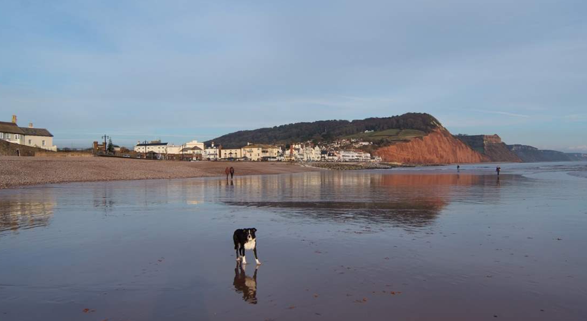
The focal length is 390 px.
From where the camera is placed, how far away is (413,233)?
37.6 feet

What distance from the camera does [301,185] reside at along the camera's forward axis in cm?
3609

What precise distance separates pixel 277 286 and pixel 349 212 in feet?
33.5

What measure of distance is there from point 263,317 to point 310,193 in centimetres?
2135

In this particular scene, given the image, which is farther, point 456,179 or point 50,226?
point 456,179

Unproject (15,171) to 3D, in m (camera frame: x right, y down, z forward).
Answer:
(-24.29, 0.96, 34.72)

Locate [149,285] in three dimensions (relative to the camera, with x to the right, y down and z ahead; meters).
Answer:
(-2.46, 2.14, 6.71)

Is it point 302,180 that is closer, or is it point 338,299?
point 338,299

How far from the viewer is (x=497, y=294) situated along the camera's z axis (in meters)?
6.16

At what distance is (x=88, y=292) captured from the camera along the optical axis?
6.41 m

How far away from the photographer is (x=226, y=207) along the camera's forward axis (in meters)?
18.3

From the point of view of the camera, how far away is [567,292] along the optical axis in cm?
619

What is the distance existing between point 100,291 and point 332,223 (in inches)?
327

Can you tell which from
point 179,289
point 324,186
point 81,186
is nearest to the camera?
point 179,289

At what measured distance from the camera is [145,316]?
5.44 metres

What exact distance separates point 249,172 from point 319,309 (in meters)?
59.9

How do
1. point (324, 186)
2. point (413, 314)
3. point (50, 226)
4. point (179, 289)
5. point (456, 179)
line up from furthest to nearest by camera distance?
point (456, 179), point (324, 186), point (50, 226), point (179, 289), point (413, 314)

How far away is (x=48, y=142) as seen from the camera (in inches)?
3169

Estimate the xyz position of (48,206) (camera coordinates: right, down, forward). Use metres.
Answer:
(-10.80, 2.02, 17.46)

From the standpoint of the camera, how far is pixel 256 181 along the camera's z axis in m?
42.9

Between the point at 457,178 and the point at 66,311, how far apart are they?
48686mm

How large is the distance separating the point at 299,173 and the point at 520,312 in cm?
6773

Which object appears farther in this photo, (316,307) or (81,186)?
(81,186)
